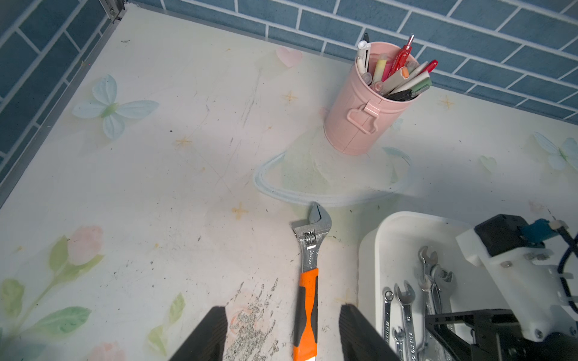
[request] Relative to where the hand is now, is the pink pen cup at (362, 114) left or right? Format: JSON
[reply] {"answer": "right"}
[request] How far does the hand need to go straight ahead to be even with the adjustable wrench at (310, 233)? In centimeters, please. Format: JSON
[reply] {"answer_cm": 16.3}
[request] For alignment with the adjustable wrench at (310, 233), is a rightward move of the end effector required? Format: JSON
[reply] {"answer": true}
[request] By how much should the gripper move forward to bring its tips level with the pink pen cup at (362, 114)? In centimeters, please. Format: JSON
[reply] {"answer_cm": 21.9}
